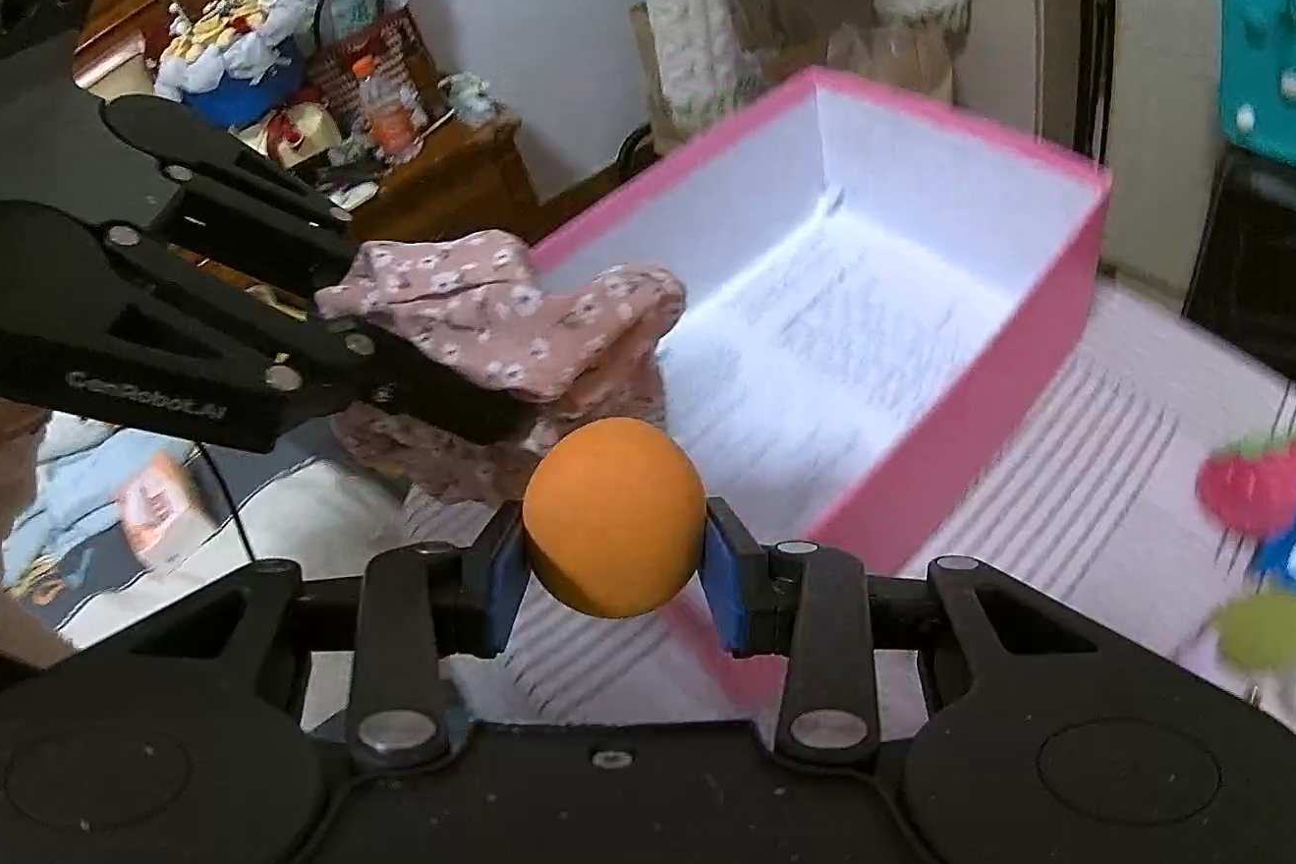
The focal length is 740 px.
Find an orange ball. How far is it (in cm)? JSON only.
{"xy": [614, 504], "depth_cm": 12.4}
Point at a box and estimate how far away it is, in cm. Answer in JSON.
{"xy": [887, 260], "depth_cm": 44.2}
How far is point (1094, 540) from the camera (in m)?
0.285
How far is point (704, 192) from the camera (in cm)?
41.5
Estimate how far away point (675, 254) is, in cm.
42.3
